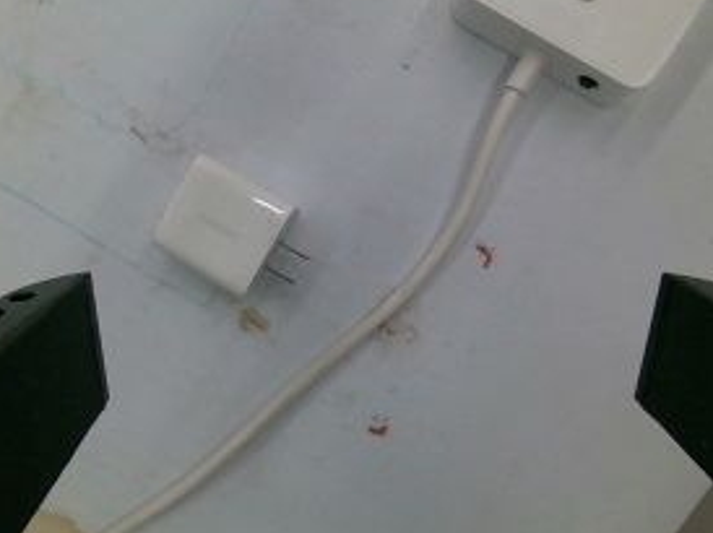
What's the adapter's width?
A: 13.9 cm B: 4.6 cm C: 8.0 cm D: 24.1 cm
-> B
